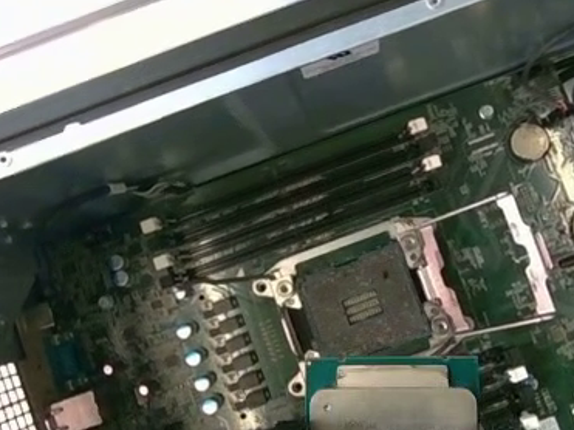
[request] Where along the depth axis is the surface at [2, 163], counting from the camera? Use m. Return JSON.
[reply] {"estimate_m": 0.194}
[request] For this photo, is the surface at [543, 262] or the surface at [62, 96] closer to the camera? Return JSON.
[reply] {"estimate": "surface at [62, 96]"}
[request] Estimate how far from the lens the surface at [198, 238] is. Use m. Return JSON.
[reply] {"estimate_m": 0.335}
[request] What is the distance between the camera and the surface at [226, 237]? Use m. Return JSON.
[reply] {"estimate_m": 0.334}
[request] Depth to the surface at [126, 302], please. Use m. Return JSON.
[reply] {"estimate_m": 0.341}
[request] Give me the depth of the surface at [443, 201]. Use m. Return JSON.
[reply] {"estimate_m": 0.321}
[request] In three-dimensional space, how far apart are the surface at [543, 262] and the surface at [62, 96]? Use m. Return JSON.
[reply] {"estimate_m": 0.243}
